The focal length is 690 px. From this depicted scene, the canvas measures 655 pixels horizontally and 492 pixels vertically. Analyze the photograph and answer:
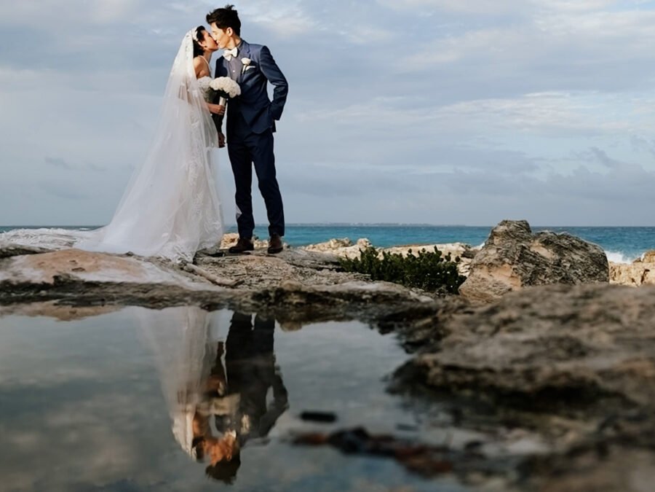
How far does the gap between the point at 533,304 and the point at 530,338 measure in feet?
1.12

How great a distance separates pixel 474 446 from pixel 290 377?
3.08 ft

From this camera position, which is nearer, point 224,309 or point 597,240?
point 224,309

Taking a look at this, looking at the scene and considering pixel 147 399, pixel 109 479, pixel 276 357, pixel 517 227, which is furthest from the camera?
pixel 517 227

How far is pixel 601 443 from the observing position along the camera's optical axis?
1600 millimetres

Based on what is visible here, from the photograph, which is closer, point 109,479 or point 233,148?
point 109,479

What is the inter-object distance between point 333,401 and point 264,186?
8.03 m

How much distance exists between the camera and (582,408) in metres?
1.84

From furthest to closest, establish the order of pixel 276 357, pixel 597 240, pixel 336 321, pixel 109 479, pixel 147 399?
pixel 597 240
pixel 336 321
pixel 276 357
pixel 147 399
pixel 109 479

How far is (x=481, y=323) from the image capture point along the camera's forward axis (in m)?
2.62

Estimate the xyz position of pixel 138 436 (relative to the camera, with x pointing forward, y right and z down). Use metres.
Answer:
(2.08, -0.56, 0.57)

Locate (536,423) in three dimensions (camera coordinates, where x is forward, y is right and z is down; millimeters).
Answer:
(1790, 542, 458)

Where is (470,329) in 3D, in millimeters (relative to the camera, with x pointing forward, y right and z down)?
(2595, 537, 314)

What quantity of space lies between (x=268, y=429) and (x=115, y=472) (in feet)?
1.44

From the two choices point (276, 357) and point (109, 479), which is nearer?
point (109, 479)

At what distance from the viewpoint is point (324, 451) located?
182cm

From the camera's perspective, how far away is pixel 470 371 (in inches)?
85.3

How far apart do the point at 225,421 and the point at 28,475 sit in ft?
1.88

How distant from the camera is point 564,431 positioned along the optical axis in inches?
67.7

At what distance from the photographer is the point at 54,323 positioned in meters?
3.73

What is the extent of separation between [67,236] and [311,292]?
6.26m

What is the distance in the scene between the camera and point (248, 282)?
7450 millimetres

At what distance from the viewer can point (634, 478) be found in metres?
1.42
